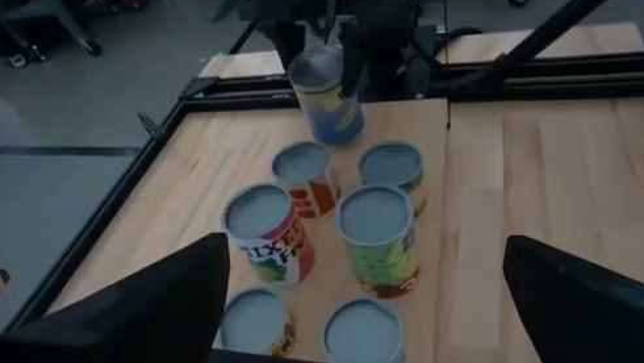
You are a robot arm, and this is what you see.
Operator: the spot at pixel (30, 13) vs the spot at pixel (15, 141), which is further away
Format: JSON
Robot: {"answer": "spot at pixel (30, 13)"}
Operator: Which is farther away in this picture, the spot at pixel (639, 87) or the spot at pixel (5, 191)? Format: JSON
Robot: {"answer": "spot at pixel (5, 191)"}
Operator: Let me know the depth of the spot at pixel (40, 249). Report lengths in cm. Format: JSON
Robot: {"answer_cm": 202}
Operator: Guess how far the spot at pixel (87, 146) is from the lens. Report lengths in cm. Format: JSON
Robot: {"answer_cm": 256}
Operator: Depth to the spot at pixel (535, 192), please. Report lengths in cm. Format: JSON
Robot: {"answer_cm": 48}
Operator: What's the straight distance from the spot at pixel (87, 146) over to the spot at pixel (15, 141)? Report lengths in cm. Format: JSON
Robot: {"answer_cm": 65}
